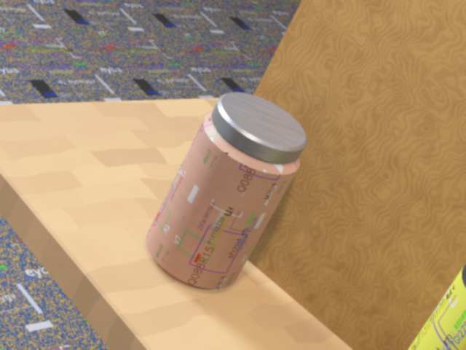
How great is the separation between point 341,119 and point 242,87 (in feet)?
8.018

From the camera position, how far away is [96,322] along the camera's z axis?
0.816m

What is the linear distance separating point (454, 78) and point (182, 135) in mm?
320

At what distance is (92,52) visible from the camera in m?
3.065

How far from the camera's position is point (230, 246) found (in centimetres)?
84.0

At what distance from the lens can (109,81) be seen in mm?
2972

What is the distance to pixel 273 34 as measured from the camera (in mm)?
3733

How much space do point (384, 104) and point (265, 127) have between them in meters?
0.089

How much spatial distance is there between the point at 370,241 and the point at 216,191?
4.97 inches

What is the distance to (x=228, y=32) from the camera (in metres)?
3.584

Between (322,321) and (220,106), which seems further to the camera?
(322,321)

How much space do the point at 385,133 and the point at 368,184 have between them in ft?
0.135

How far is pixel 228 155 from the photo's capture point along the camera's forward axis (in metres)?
0.805

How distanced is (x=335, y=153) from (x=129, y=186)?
0.583ft

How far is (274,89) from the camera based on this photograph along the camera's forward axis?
88.3 centimetres

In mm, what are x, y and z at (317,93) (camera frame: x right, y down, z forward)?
(62, -60, 863)

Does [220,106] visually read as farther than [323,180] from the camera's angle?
No

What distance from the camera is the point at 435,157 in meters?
0.819

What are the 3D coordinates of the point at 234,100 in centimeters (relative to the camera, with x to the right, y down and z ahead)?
(0.1, -5.2, 83.2)

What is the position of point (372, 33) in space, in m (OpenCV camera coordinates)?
(0.099, -0.100, 0.829)

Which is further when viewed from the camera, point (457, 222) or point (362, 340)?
point (362, 340)
